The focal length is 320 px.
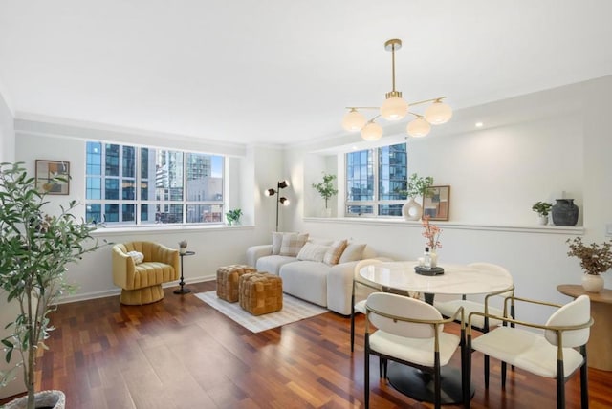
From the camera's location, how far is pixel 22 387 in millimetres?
2346

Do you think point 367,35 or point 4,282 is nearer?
point 4,282

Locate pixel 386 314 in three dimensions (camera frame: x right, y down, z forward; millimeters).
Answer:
(479, 654, 1915)

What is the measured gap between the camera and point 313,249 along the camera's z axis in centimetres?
489

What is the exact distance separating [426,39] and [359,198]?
3.69 metres

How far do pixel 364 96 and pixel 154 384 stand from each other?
327 centimetres

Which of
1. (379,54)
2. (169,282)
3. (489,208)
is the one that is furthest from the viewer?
(169,282)

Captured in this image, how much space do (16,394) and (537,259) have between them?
453 centimetres

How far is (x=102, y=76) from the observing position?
9.84ft

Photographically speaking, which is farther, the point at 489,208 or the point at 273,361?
the point at 489,208

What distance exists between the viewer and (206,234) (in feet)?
18.4

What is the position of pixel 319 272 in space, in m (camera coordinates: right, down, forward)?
(0.18, 0.89, 4.20)

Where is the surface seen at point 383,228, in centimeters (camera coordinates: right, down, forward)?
(110, 35, 458)

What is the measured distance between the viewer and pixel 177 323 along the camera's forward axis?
3.64m

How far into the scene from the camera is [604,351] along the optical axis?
261 cm

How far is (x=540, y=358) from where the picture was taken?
1.79 metres

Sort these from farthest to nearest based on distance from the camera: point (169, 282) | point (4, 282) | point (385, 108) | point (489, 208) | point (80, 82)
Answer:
point (169, 282), point (489, 208), point (80, 82), point (385, 108), point (4, 282)

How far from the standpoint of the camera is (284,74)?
9.62 feet

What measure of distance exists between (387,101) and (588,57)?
72.2 inches

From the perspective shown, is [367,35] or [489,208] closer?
[367,35]

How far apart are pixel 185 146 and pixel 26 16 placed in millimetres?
3481

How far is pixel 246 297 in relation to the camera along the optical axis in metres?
3.94

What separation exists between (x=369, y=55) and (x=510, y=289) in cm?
199
